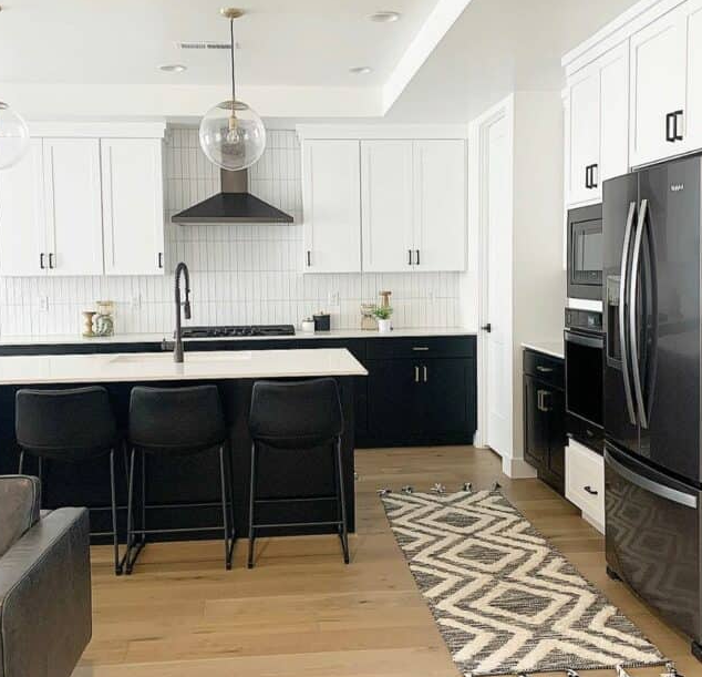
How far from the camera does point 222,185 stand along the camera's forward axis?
22.3ft

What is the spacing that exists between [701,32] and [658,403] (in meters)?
1.42

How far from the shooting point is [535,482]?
222 inches

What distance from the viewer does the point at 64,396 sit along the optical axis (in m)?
3.96

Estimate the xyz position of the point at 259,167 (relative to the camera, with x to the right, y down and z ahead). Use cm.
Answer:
(-74, -138, 704)

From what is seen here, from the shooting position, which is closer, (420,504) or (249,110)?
(249,110)

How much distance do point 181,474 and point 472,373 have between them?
2928mm

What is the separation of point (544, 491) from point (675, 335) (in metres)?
2.56

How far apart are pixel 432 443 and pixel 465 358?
0.72 m

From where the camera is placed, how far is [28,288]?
6.89 metres

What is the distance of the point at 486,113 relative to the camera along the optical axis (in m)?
6.31

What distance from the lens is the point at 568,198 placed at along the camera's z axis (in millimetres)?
5049

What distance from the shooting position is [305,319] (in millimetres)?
7151

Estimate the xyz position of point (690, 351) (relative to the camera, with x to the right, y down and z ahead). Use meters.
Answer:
(1.15, 0.05, 2.96)

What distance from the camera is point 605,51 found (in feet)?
14.1

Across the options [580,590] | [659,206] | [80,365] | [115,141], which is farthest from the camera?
[115,141]

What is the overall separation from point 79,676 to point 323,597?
3.58ft

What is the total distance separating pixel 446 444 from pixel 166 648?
384 centimetres

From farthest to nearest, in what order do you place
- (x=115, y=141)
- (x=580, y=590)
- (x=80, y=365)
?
(x=115, y=141), (x=80, y=365), (x=580, y=590)

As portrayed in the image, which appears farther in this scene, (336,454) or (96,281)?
(96,281)

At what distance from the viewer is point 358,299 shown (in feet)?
23.7

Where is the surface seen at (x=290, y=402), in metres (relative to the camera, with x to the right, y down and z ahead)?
(-0.28, 0.30, 4.07)

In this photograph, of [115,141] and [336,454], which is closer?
[336,454]
